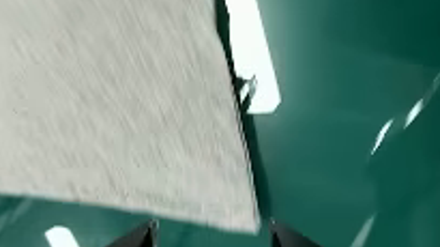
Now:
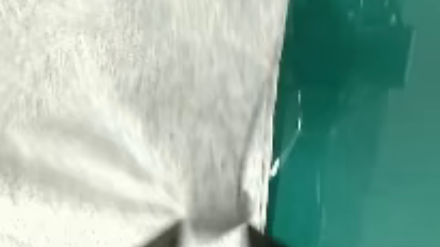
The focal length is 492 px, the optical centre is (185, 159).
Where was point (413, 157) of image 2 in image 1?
out of view
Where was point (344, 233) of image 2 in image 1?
out of view
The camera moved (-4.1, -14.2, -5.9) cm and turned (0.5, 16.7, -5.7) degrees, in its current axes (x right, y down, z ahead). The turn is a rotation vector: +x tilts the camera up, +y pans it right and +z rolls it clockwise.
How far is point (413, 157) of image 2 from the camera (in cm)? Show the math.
In image 1: out of view, so can't triangulate
Depth ≈ 22.0 cm
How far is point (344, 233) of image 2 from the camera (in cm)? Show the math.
In image 1: out of view, so can't triangulate
Depth ≈ 24.4 cm
